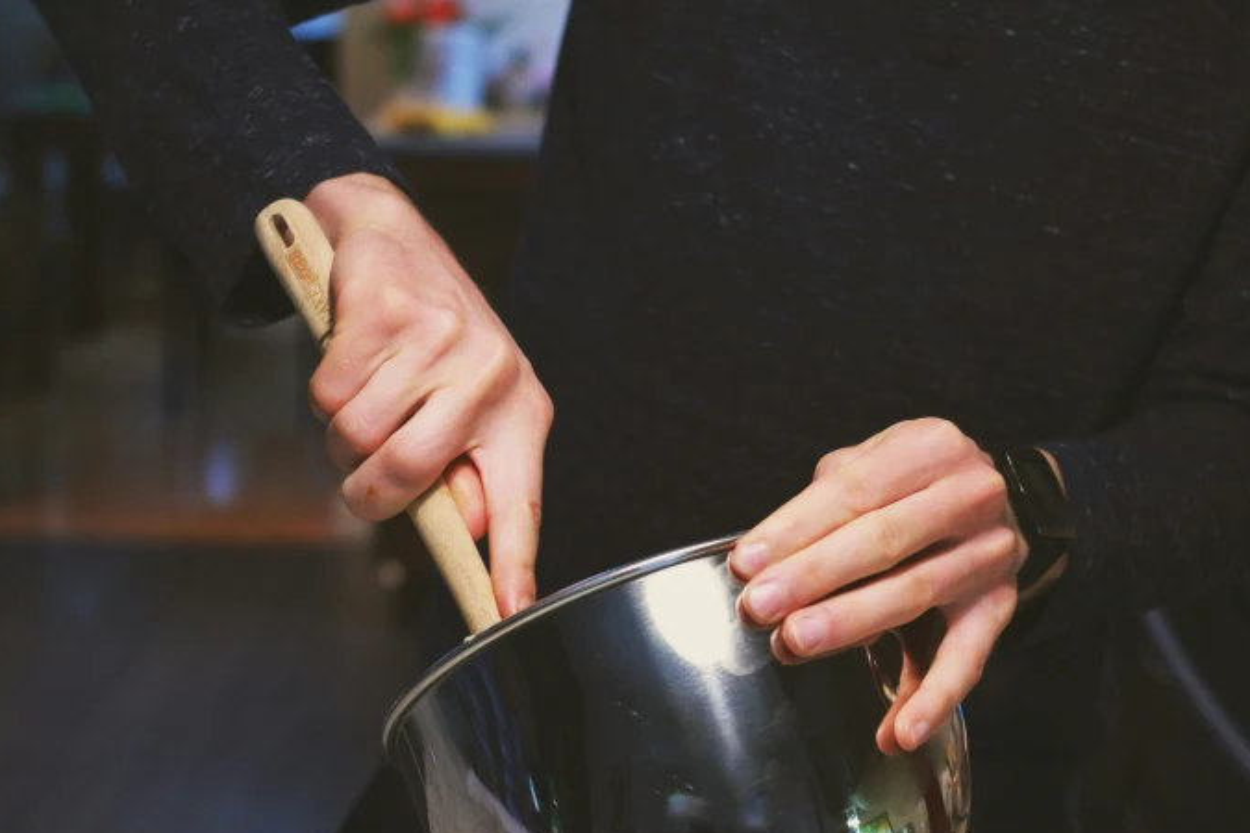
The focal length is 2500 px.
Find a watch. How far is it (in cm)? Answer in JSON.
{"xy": [1036, 509], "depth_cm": 105.2}
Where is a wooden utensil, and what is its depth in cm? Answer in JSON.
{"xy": [315, 310], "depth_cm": 101.1}
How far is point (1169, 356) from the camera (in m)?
1.208
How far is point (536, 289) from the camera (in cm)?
134.1
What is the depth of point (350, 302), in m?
0.985
